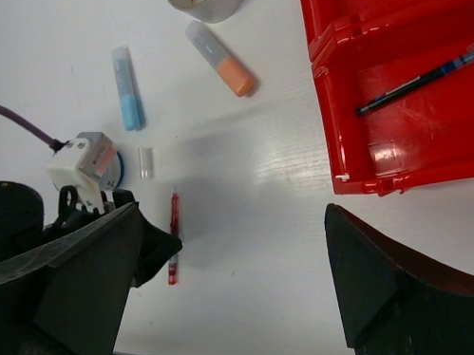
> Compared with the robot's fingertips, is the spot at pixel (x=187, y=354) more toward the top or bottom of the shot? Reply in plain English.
The spot at pixel (x=187, y=354) is nearer the bottom of the shot than the robot's fingertips.
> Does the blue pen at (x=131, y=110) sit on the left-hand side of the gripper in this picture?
yep
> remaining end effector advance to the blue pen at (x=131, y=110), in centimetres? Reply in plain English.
Along the gripper's pointing direction, the blue pen at (x=131, y=110) lies ahead of the fingertips by 28.7 centimetres.
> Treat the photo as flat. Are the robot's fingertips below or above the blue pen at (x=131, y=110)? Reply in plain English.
The robot's fingertips appear below the blue pen at (x=131, y=110) in the photo.
